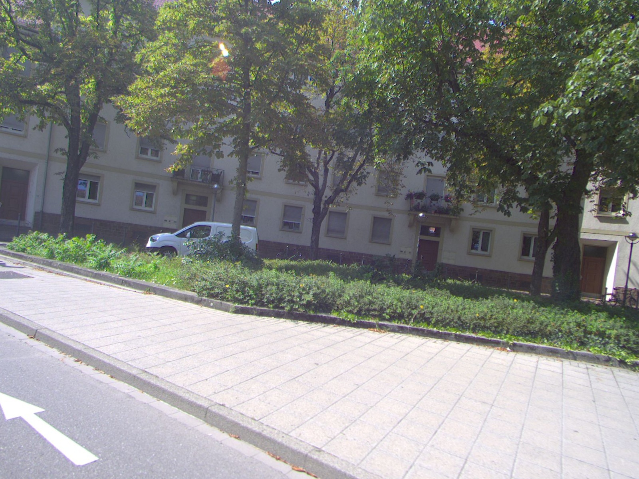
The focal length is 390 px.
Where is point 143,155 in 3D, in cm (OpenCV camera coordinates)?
(-1073, -489, 2438)

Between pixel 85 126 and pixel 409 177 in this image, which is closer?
pixel 85 126

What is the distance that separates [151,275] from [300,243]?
56.6 feet

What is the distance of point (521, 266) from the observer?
78.9ft

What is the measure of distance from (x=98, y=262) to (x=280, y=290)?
5390 millimetres

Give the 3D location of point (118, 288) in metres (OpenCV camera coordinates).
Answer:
(-4.07, 0.96, 8.06)

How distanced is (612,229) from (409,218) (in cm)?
1149

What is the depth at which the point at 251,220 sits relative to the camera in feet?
85.5

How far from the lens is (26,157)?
71.6 ft

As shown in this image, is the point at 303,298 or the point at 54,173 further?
the point at 54,173

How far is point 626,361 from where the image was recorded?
18.4 feet

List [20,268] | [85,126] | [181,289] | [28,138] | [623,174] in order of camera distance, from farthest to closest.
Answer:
[28,138]
[85,126]
[20,268]
[181,289]
[623,174]

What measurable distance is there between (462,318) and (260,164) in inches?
833

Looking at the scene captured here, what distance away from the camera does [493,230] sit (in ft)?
80.9

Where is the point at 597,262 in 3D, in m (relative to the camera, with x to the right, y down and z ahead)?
(16.60, 1.32, 23.16)

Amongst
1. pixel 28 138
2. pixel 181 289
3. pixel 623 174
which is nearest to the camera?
pixel 623 174

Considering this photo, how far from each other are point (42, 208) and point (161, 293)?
19331 mm

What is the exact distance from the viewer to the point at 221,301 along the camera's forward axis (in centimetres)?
681

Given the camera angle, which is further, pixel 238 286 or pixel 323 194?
pixel 323 194

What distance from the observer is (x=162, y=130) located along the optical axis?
9406 millimetres

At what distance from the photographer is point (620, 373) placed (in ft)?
17.4

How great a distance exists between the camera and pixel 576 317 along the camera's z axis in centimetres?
643

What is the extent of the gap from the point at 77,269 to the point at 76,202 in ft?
52.9
